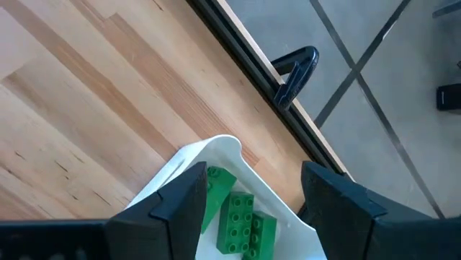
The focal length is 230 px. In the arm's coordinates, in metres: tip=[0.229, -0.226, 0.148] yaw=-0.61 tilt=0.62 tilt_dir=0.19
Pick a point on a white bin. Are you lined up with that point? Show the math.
White bin: pixel (224, 144)
Spot straight below the gripper: (186, 158)
Offset right in the image: about 0.025 m
Offset up in the image: about 0.013 m
Image right, in the arm's axes = (cos(yaw), sin(yaw)) = (cos(-0.61), sin(-0.61)) = (0.820, -0.573)
Image up, in the arm's axes = (-sin(yaw), cos(yaw)) = (0.573, 0.820)
Move = offset right * image right + offset up * image up = 0.025 * (0.820, -0.573) + 0.013 * (0.573, 0.820) = (0.028, -0.004) m
Target = tip + move = (0.229, -0.226) + (0.028, -0.004) = (0.257, -0.230) m
Distance to move = sqrt(0.028^2 + (-0.004)^2) = 0.028 m
Lined up (within 0.02 m)? 0.028 >= 0.02, so no
